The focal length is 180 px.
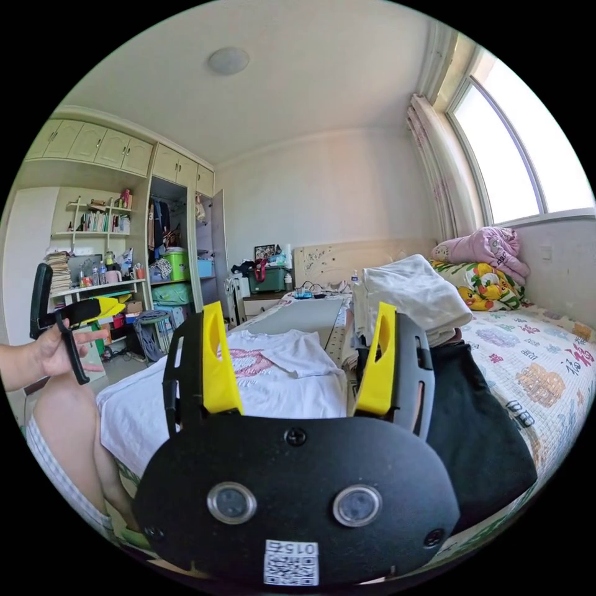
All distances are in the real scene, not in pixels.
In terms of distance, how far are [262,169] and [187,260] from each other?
3732 millimetres

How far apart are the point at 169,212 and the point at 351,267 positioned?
602.0 cm

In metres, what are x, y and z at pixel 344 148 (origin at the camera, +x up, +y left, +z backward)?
(4.708, -1.327, -3.972)

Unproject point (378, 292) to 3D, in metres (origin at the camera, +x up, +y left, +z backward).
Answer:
(0.062, -0.395, -0.838)

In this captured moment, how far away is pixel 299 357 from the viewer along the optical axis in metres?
0.985

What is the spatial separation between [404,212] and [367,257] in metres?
1.777

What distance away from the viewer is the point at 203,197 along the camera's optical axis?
15.814 ft

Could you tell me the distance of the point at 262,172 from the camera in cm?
465.4

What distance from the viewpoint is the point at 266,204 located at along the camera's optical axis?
4.835 metres

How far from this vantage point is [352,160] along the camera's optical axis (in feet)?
13.194

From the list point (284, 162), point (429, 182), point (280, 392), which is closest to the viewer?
point (280, 392)

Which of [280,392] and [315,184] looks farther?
[315,184]

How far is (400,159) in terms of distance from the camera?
3.651 meters

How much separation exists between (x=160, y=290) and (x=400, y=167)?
24.854 ft

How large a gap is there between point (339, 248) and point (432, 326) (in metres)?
4.347

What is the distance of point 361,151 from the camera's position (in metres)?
3.879

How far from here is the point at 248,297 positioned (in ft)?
14.519

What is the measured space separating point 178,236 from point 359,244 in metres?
5.511

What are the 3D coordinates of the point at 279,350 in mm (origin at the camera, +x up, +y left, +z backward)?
(-298, 134, -1110)

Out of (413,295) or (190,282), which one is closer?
(413,295)

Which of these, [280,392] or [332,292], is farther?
[332,292]

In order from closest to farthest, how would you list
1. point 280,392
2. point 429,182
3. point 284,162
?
1. point 280,392
2. point 429,182
3. point 284,162

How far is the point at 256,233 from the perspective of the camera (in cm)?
506.3
